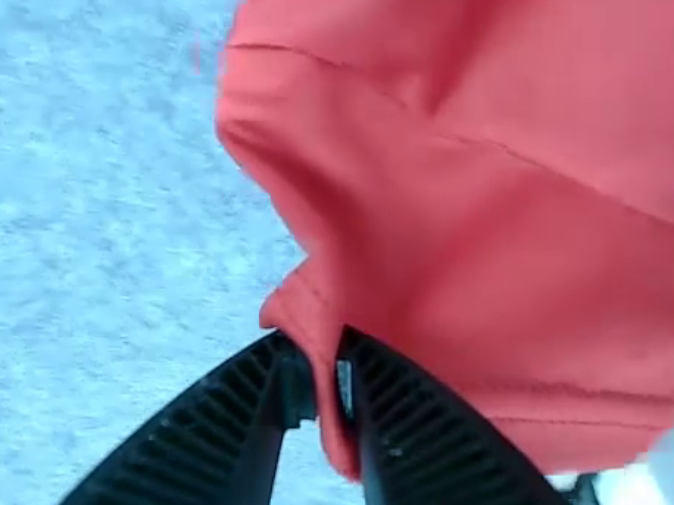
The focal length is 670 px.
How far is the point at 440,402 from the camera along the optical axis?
0.105 metres

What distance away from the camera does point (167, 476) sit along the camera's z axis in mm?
91

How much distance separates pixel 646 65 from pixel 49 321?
0.208 meters

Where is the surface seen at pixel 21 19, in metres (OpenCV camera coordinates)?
(-0.091, -0.067, 0.194)

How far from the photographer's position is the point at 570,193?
173mm

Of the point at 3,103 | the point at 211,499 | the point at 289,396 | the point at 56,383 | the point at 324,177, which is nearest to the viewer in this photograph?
the point at 211,499

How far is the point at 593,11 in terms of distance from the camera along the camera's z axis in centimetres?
17.2

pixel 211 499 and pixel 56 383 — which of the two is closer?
pixel 211 499

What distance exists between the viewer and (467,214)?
16.9cm

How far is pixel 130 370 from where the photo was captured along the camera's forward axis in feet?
0.815

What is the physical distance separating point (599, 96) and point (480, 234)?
5.0cm

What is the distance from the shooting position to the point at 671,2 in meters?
0.171

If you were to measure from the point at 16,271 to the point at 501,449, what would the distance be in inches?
7.53

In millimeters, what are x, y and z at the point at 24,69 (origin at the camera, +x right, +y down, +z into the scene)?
(-93, -55, 201)

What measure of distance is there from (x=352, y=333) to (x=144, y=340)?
13.4cm

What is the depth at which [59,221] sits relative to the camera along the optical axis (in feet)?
0.730

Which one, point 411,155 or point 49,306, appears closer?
point 411,155

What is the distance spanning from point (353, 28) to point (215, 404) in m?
0.103

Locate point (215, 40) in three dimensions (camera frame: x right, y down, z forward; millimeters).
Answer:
(-36, -62, 196)

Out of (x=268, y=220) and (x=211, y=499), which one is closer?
(x=211, y=499)

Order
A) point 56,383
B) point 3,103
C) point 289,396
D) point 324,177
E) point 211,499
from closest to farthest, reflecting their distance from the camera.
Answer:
point 211,499 → point 289,396 → point 324,177 → point 3,103 → point 56,383

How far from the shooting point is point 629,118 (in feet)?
0.582

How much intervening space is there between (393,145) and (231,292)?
0.090m
